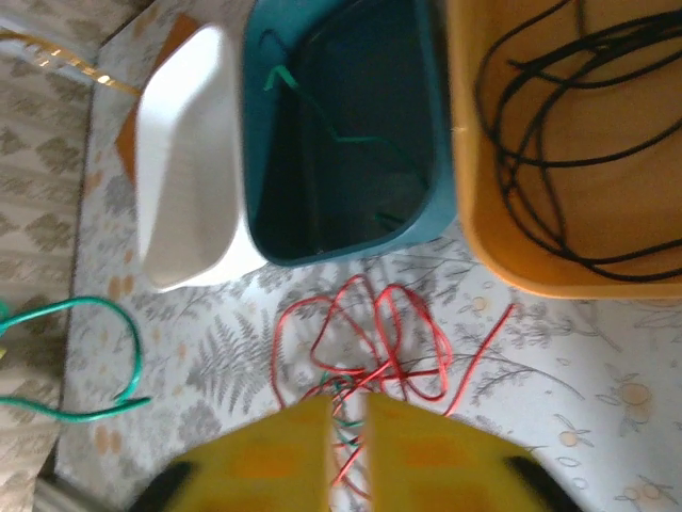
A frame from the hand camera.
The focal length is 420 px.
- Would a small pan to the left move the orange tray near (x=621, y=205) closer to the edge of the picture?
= yes
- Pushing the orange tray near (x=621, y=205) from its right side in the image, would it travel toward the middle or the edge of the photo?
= the middle
